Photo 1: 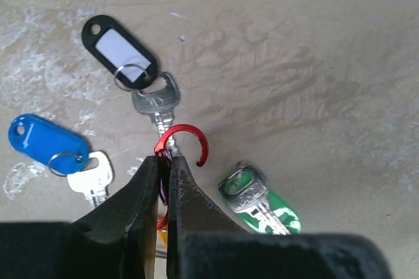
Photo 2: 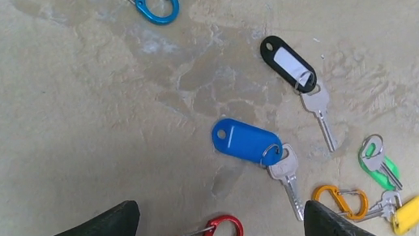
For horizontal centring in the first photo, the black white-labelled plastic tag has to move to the right.
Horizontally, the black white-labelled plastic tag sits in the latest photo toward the right.
